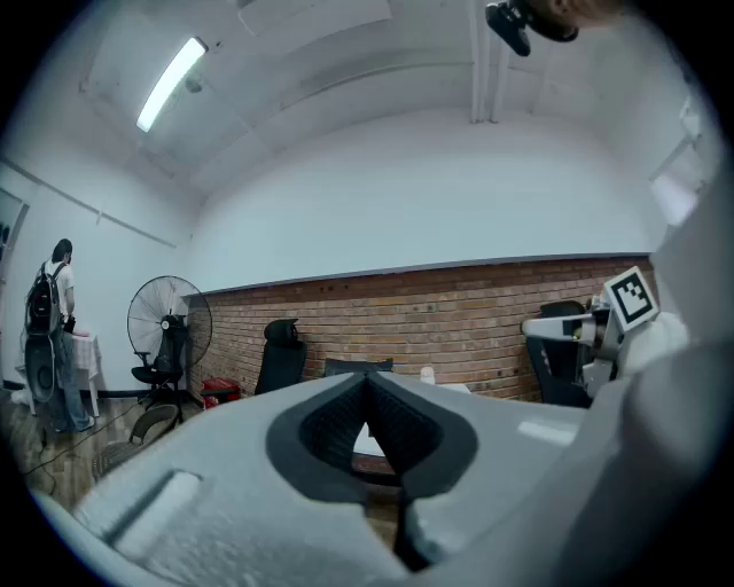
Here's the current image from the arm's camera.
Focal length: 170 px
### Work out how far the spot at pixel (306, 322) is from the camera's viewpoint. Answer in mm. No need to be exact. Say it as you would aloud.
One thousand one hundred ninety-nine millimetres

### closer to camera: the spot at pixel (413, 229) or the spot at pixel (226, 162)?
The spot at pixel (413, 229)

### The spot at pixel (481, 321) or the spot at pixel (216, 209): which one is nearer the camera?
The spot at pixel (481, 321)

